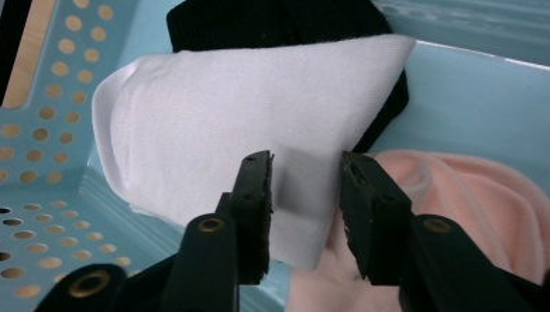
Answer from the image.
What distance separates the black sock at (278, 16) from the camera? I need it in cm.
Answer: Approx. 14.3 cm
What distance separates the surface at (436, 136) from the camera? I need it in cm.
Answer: Approx. 12.8 cm
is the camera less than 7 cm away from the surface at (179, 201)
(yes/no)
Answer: No
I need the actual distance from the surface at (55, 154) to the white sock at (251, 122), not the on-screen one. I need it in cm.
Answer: Approx. 17.7 cm
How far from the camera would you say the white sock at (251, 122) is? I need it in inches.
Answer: Approx. 4.3 in
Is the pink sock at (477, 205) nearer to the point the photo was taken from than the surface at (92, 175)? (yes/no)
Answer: Yes
